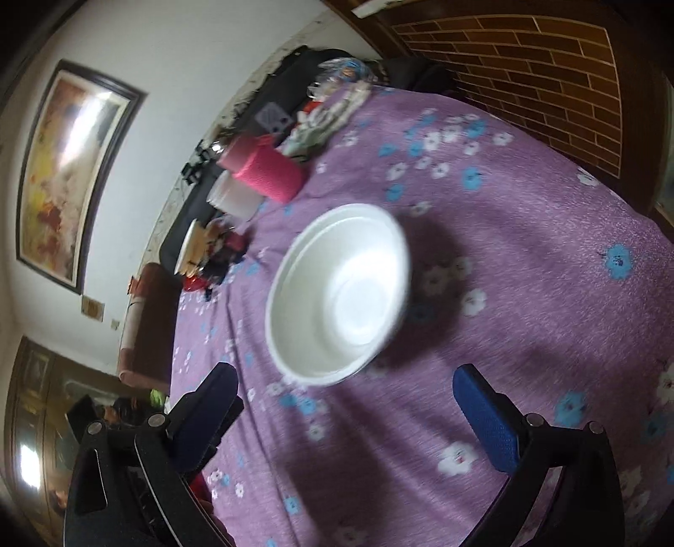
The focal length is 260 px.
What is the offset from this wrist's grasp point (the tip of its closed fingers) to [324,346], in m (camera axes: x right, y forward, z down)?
(-0.019, 0.107, 0.016)

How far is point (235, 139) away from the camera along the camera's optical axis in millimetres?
321

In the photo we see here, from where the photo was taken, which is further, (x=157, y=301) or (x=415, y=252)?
(x=157, y=301)

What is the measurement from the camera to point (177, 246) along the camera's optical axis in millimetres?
1478

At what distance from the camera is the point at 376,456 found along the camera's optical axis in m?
0.169

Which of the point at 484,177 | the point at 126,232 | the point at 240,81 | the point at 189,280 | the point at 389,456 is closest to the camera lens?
the point at 389,456

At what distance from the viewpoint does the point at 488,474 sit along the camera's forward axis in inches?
4.23

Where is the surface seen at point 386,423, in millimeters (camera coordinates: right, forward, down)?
(32, 177, 102)

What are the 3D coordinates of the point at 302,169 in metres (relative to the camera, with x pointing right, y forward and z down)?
(-0.075, 0.430, -0.217)

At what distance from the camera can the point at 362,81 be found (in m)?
0.368

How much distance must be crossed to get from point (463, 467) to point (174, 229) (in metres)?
1.896

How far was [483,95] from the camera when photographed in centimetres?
68.9

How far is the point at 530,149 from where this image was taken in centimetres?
15.2

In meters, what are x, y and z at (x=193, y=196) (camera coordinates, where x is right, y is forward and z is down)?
(-0.940, 1.355, -0.585)

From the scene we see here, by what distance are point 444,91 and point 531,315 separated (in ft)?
3.837

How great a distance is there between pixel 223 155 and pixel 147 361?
4.827 ft

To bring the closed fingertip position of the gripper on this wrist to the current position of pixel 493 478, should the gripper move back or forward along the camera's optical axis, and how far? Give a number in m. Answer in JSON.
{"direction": "back", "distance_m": 0.026}

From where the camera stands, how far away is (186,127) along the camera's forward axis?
1181mm

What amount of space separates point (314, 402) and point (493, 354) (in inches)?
6.58

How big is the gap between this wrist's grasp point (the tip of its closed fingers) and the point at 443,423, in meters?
0.087

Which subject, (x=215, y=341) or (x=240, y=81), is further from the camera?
(x=240, y=81)

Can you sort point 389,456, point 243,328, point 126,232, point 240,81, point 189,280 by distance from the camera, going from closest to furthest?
point 389,456, point 243,328, point 189,280, point 240,81, point 126,232

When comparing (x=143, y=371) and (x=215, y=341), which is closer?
(x=215, y=341)

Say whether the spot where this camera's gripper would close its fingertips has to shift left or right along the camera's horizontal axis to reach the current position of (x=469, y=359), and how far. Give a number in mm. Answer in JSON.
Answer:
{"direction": "right", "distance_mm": 83}

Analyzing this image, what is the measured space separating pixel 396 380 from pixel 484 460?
9.2cm

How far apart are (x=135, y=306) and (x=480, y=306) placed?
1909 millimetres

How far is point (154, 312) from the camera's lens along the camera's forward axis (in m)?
1.431
